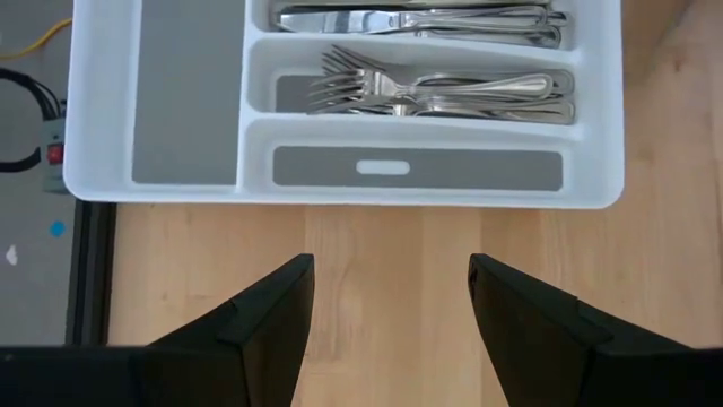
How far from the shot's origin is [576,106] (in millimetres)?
282

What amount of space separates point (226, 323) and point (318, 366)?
246 millimetres

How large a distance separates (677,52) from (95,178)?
18.35 inches

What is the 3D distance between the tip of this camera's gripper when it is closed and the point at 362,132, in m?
0.18

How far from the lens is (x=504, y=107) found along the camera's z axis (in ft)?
0.93

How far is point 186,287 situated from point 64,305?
9.2 cm

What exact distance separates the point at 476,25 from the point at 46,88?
55.10 inches

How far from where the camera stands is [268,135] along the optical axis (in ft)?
0.91

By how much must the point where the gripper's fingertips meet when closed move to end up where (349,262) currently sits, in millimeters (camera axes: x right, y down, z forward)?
(-22, 25, 182)

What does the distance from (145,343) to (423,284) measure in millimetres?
227

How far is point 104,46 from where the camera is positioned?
27.5 cm

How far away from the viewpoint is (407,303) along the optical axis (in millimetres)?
289

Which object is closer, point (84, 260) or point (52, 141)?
point (84, 260)

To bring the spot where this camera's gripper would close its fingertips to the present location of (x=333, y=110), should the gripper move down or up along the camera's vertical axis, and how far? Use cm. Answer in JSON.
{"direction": "up", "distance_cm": 9.0}

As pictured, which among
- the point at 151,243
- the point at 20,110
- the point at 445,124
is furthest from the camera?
the point at 20,110

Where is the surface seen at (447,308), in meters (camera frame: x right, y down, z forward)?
(0.066, 0.080, 0.288)

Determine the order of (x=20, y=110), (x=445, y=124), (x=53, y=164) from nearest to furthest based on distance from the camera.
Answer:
(x=445, y=124)
(x=53, y=164)
(x=20, y=110)

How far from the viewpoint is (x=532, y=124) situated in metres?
0.27

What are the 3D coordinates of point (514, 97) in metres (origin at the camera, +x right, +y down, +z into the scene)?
(0.118, -0.085, 0.284)

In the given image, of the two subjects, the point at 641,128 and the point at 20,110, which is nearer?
the point at 641,128

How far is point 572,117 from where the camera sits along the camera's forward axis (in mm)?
283

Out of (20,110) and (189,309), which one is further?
(20,110)

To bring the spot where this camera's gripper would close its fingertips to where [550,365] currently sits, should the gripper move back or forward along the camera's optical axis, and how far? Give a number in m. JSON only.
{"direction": "back", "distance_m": 0.041}

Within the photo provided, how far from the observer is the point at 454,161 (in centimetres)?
29.2

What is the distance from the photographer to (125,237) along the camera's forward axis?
0.29 metres

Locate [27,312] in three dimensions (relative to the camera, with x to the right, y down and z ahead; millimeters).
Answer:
(-298, 94, 321)

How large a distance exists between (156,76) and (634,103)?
393 mm
